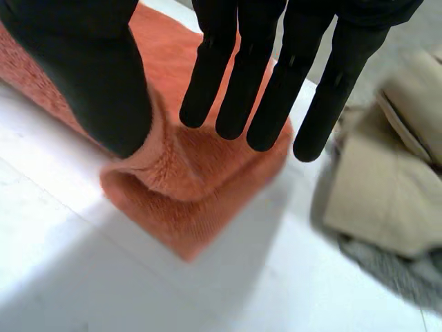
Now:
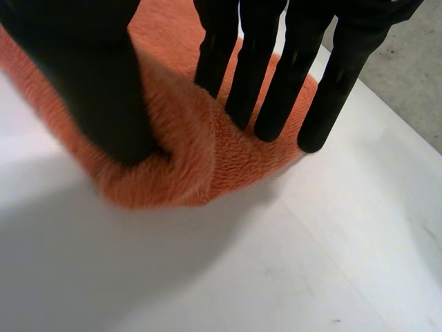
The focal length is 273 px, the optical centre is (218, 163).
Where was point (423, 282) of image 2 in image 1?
[275, 234]
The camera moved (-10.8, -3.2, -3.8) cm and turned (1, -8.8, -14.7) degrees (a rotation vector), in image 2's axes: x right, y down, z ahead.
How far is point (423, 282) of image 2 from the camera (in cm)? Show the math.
Same point in image 1: (275, 234)
Lens distortion: small
Without the rotation = (275, 234) rotated by (-1, 8.8, 14.7) degrees = (299, 260)
Parallax in x = 299 - 423 = -124 px
Pixels from centre = 299 - 218 = 81 px
Depth = (focal length * move right - pixels from centre * move ahead) / parallax = (273 * (-10.8) - 81 * (-3.8)) / (-124) = (-2948.4 - (-307.8)) / (-124) = -2640.6 / (-124) = 21.3 cm
